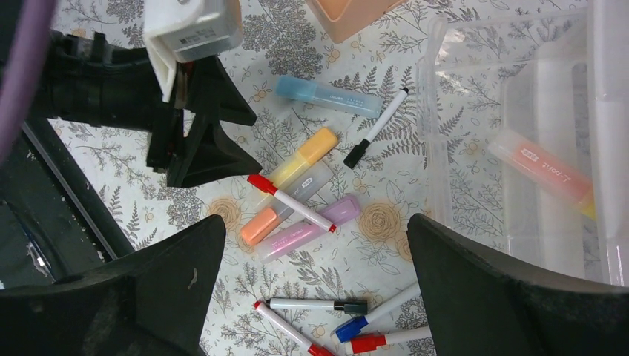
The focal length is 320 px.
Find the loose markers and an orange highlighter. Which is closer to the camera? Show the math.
Loose markers: at (351, 305), depth: about 31.6 cm
Orange highlighter: at (542, 167), depth: about 23.8 cm
Compare the depths: 23.8 < 31.6
Answer: orange highlighter
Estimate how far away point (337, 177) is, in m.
0.348
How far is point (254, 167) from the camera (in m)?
0.301
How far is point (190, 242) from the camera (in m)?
0.110
